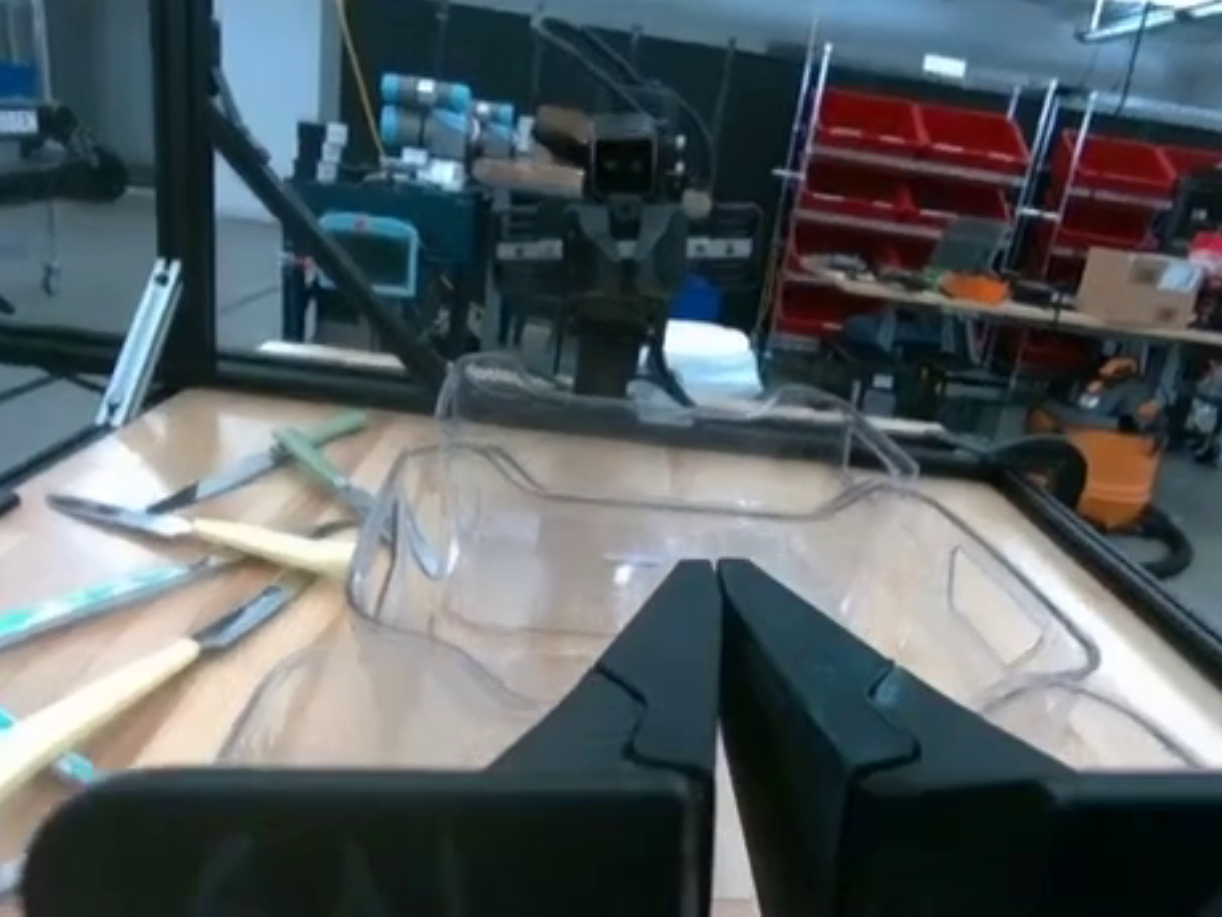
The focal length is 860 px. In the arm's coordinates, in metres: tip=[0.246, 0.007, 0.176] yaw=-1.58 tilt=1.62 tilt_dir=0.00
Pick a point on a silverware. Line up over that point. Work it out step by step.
Silverware: at (75, 608)
Going straight down, the gripper lands: below the picture
Offset right in the picture ≈ -0.249 m
Offset up in the picture ≈ 0.255 m
Picture right, in the arm's axes = (cos(yaw), sin(yaw)) = (cos(-1.58), sin(-1.58)) = (-0.009, -1.000)
Picture up, in the arm's axes = (-sin(yaw), cos(yaw)) = (1.000, -0.009)
Move = offset right × picture right + offset up × picture up = -0.249 × (-0.009, -1.000) + 0.255 × (1.000, -0.009) = (0.257, 0.247) m
New position = tip + move = (0.246, 0.007) + (0.257, 0.247) = (0.503, 0.254) m
Length of the move = √(0.257² + 0.247²) = 0.356 m
Lined up to begin with (within 0.02 m)? 0.356 ≥ 0.02, so no
